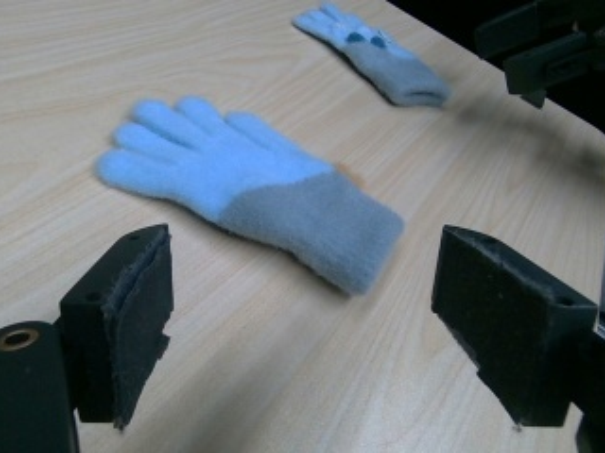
Locate the plain glove with one point. If something is missing from the image, reply 'None'. (246, 184)
Judging from the image, how far is the surface at (449, 352) from the surface at (360, 301), in centimeters? Approximately 4.2 cm
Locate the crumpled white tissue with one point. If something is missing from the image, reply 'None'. None
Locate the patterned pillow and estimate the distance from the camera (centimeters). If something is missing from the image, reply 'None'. None
Need to know the nearer one: the surface at (577, 129) or the surface at (535, 227). The surface at (535, 227)
